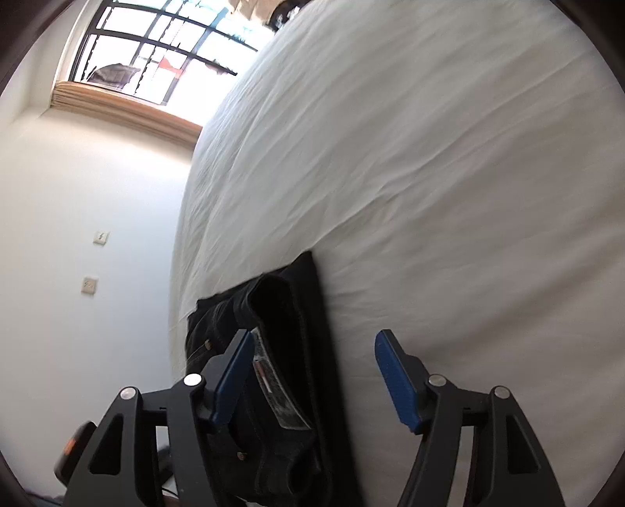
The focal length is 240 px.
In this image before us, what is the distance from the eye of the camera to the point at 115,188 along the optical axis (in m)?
1.247

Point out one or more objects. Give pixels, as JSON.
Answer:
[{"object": "pants", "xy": [281, 351]}, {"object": "bed sheet", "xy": [430, 176]}, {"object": "window", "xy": [156, 59]}]

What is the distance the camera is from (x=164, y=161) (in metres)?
1.706

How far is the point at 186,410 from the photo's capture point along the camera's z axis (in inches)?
2.25

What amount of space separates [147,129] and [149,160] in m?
0.456

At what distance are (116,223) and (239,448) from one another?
161.7 cm

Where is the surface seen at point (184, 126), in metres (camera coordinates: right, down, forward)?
(-1.251, -1.386, 1.811)

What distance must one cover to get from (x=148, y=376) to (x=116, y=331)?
277mm

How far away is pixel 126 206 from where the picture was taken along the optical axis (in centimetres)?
127.2

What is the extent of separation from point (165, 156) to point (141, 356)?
1.761 metres

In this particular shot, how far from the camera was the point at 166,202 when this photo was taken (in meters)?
1.553

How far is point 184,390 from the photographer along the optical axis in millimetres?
67

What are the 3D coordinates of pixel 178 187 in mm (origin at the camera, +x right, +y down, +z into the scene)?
(-1125, -679, 1707)

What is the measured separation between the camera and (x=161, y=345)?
1038 mm

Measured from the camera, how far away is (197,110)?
1.948 meters
